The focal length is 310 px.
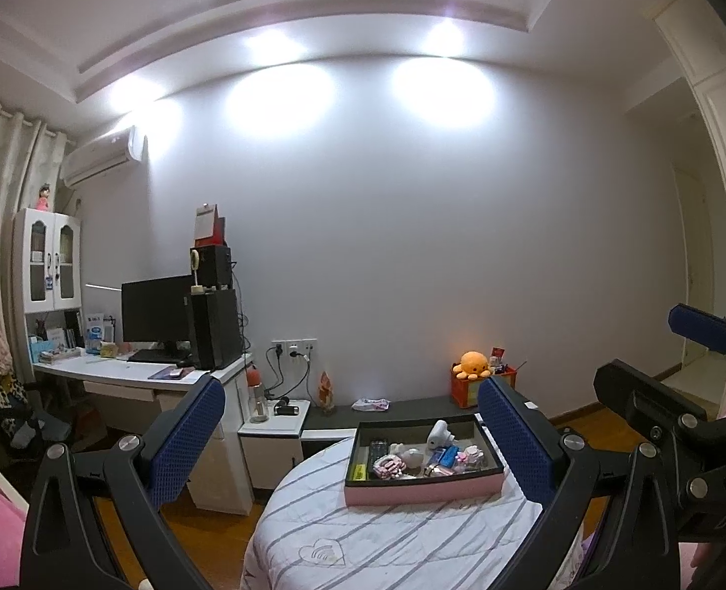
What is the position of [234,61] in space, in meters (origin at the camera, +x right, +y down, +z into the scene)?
(-0.802, -1.491, 1.405)

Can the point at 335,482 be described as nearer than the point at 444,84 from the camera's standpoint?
Yes

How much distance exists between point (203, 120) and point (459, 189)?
5.421 ft

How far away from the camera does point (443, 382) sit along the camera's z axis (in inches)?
64.45

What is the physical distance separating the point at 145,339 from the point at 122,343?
1.116ft

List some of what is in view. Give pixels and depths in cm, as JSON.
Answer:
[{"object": "white desk", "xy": [123, 376], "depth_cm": 108.3}, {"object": "orange plush octopus", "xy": [475, 364], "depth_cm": 143.6}, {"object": "black monitor", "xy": [157, 311], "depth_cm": 140.6}, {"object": "low dark bench", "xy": [405, 408], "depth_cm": 152.2}, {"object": "shallow tray", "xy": [423, 494], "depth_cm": 43.2}]

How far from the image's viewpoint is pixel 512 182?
160.6 cm

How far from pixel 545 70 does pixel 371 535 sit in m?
2.766

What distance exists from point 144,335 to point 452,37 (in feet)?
8.454

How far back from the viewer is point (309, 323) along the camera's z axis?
1600 millimetres

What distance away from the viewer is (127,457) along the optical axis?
56 millimetres

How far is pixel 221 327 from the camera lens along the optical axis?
132.7cm

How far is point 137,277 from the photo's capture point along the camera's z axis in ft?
5.148

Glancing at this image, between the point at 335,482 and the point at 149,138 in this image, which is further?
the point at 149,138

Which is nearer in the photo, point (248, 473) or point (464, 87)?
point (248, 473)

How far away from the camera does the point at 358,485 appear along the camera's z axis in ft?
1.450

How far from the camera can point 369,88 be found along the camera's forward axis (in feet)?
5.104

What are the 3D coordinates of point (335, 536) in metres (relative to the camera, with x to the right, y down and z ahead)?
(-0.036, 0.369, 0.360)
